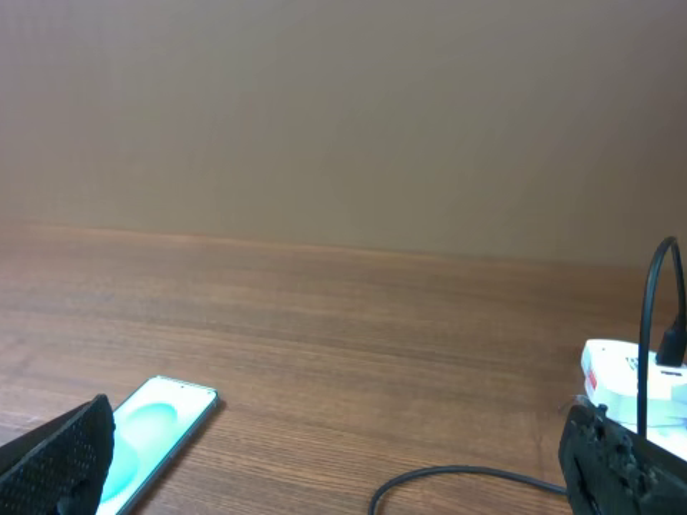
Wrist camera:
From the lens, point [47, 475] is about 0.073 metres away.
The distance between the lens and point [128, 178] is 0.691 metres.
Seen from the camera, point [109, 438] lies at a depth of 0.093 metres.
Straight-line distance, point [109, 438] to point [410, 149]: 0.543 metres.
The segment joining point [627, 39] and point [128, 178] has a length of 0.668 metres.
Measured from the camera, point [627, 39] is 0.496 metres away.
